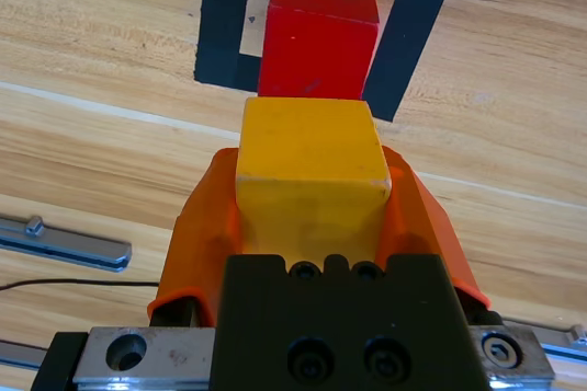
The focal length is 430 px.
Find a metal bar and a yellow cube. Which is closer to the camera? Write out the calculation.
Metal bar: pixel (30, 237), depth: about 28.8 cm
Yellow cube: pixel (313, 176), depth: about 11.4 cm
Compare the depths: 11.4 < 28.8
Answer: yellow cube
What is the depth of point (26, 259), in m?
0.32
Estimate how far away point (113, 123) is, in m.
0.24
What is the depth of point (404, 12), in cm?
18.5
